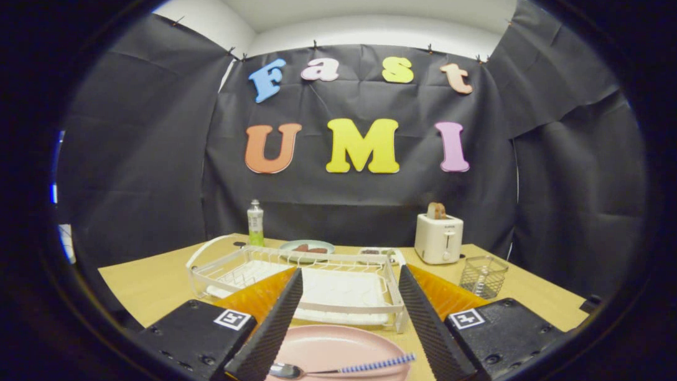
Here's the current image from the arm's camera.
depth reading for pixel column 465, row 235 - 841 millimeters.
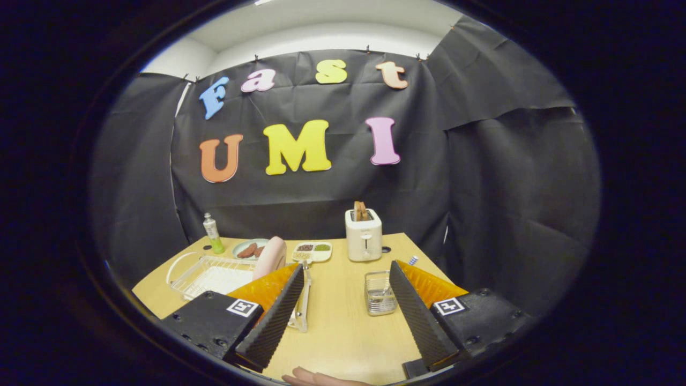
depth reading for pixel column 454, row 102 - 669 millimeters.
